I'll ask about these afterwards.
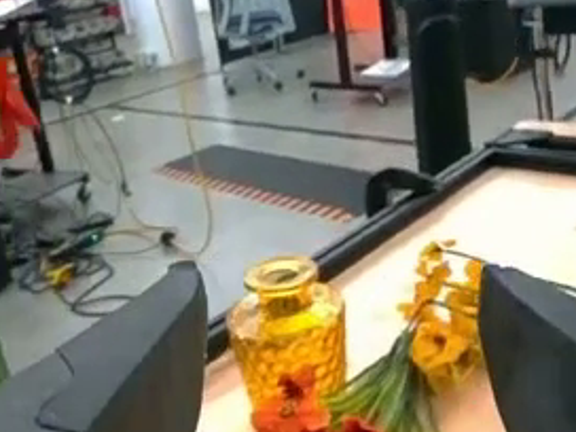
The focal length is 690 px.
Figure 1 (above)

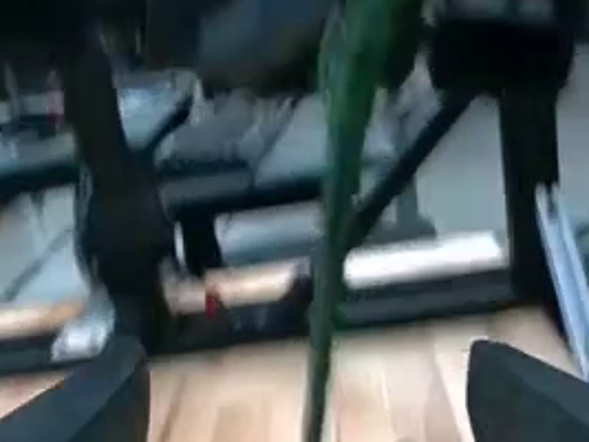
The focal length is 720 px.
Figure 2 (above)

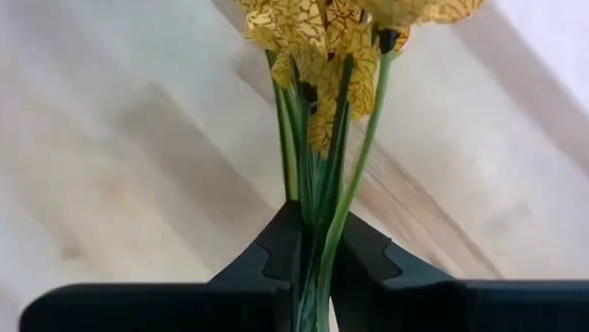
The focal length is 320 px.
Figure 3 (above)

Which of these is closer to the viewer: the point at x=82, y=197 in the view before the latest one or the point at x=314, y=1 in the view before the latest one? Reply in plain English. Of the point at x=314, y=1 in the view before the latest one and the point at x=82, y=197 in the view before the latest one, the one nearer the lens is the point at x=314, y=1 in the view before the latest one.
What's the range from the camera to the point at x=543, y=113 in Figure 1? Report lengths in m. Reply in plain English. The estimated depth of the point at x=543, y=113 in Figure 1 from the camera is 1.277 m.
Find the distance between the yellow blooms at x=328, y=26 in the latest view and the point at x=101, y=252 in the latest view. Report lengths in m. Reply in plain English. A string stretched from the yellow blooms at x=328, y=26 in the latest view to the point at x=101, y=252 in the latest view would measure 0.156 m.
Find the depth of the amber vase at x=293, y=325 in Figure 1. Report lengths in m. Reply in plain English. The amber vase at x=293, y=325 in Figure 1 is at a depth of 0.404 m.
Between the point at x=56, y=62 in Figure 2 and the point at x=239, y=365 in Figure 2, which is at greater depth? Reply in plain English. Between the point at x=239, y=365 in Figure 2 and the point at x=56, y=62 in Figure 2, the one that lies farther from the camera is the point at x=239, y=365 in Figure 2.
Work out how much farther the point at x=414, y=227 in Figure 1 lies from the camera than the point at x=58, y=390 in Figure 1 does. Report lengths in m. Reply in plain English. Subtracting the depth of the point at x=58, y=390 in Figure 1 from that of the point at x=414, y=227 in Figure 1 gives 0.614 m.
